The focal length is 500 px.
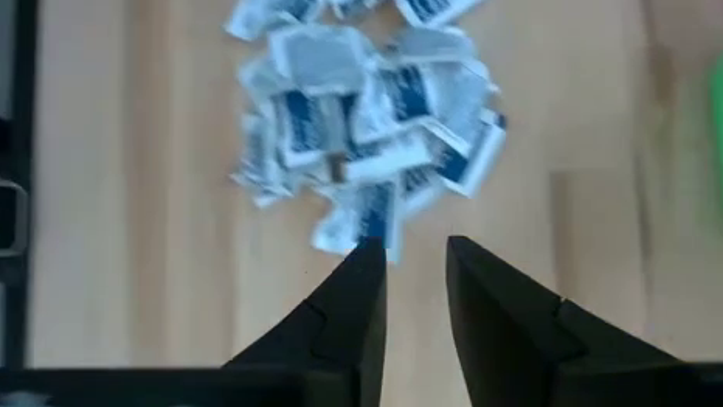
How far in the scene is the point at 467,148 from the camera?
0.25 meters

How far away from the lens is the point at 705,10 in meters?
0.25

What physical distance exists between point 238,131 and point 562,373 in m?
0.27

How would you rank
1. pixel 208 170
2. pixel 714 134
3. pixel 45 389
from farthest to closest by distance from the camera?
pixel 208 170, pixel 714 134, pixel 45 389

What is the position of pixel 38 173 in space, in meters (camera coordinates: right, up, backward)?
(-0.207, 0.020, -0.329)

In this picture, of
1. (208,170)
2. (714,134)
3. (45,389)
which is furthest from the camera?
(208,170)

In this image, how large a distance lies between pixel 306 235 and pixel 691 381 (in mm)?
256

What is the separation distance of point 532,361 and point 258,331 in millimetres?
246

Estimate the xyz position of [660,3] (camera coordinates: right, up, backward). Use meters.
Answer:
(0.157, 0.105, -0.256)

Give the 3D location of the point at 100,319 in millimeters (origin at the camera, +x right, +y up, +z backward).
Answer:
(-160, -70, -317)

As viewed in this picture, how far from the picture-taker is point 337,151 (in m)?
0.27

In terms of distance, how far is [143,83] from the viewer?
31.6 centimetres

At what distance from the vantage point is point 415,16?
0.28 metres

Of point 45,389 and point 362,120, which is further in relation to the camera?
point 362,120

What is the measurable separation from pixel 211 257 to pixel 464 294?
231 millimetres

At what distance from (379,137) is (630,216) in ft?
0.44

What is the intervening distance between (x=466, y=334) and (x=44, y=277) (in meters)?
0.32

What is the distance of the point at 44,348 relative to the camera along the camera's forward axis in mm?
325

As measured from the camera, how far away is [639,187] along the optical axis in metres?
0.26

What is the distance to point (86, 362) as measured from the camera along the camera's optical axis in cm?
31.9

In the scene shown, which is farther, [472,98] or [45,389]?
[472,98]

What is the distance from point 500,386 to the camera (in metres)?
0.08

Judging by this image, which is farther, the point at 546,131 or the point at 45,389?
the point at 546,131
